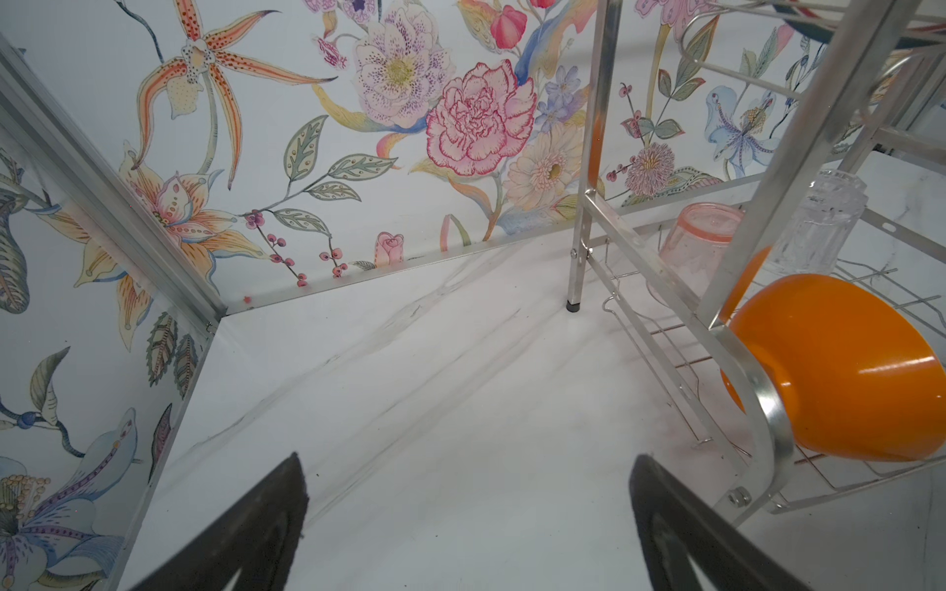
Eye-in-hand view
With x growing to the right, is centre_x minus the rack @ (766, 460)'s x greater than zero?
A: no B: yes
A: no
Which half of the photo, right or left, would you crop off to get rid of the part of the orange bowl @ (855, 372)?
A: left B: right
B: right
